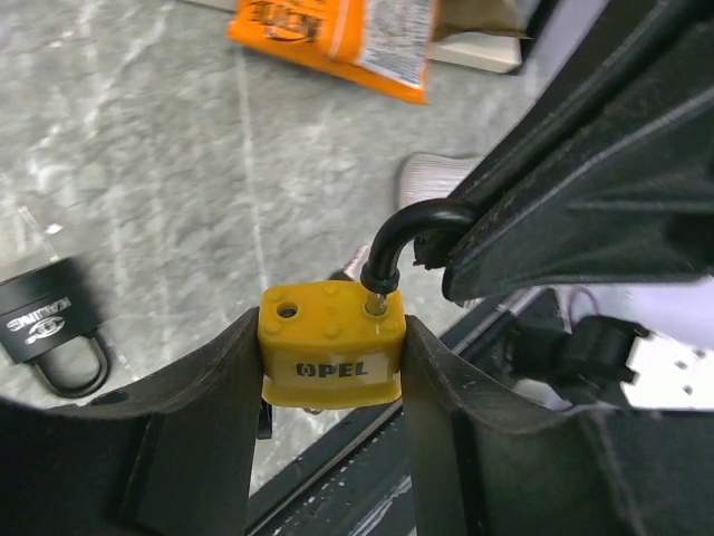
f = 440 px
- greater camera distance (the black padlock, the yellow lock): black padlock
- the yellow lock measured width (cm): 4
